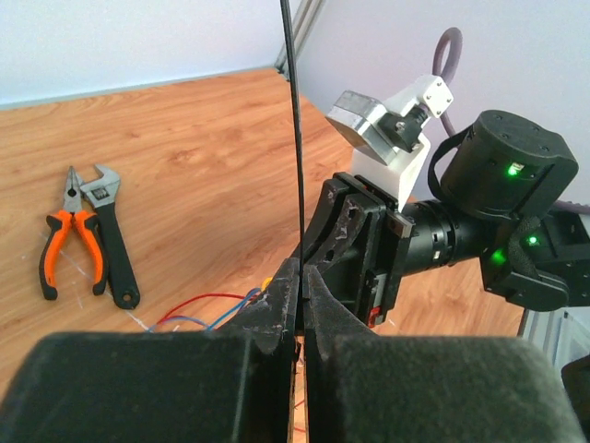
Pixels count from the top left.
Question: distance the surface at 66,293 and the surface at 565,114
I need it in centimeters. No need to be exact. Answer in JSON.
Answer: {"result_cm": 75}

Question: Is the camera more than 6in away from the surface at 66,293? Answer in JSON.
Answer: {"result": true}

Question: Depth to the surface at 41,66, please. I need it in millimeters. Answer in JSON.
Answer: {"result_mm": 462}

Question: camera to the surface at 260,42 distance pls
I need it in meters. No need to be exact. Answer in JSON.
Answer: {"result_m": 0.75}

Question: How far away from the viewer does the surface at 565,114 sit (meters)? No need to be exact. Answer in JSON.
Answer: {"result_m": 0.59}

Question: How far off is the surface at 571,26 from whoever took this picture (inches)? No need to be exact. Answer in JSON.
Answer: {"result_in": 21}

